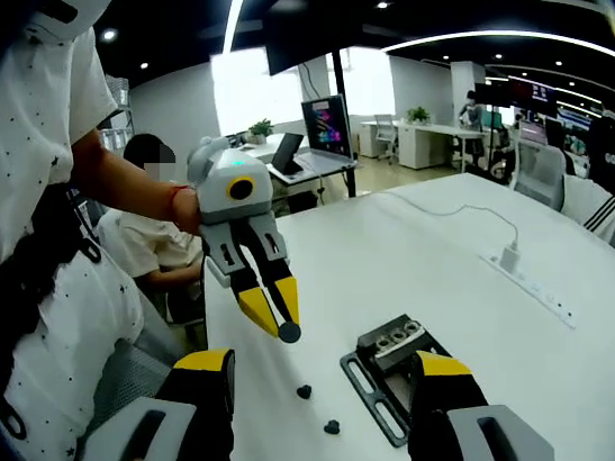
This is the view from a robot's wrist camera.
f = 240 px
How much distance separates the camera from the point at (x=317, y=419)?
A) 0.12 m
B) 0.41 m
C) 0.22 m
C
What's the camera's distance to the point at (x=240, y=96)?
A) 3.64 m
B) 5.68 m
A
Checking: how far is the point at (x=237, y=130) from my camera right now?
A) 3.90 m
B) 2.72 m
A
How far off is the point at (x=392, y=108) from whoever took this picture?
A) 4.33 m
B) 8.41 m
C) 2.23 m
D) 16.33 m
A
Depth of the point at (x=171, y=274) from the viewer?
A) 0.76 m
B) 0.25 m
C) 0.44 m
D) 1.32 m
A
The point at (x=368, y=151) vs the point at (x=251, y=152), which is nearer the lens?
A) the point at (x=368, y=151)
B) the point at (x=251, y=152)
B
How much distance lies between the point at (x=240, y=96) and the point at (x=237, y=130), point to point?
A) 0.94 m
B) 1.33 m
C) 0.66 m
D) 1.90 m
C
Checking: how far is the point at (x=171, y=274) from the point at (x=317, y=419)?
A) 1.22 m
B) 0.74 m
B
